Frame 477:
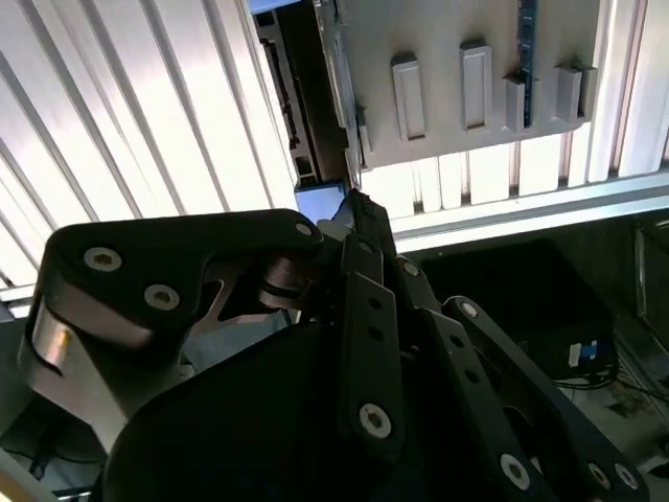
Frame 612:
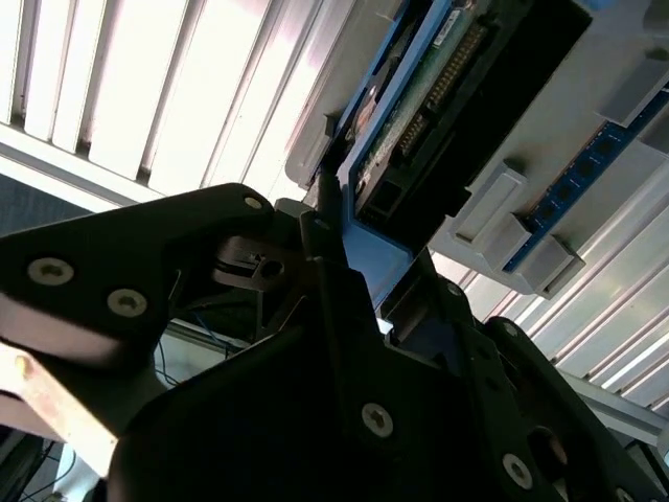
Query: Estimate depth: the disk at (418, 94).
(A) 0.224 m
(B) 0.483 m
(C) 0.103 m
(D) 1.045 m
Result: (C)
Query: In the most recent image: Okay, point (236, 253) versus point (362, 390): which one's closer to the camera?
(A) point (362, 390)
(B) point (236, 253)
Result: (A)
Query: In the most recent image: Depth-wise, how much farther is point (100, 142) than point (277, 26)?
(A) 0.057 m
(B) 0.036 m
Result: (B)
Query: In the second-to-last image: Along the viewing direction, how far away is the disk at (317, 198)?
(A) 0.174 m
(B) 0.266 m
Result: (A)
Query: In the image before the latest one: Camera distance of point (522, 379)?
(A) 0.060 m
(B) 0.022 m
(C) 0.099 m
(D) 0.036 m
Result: (C)
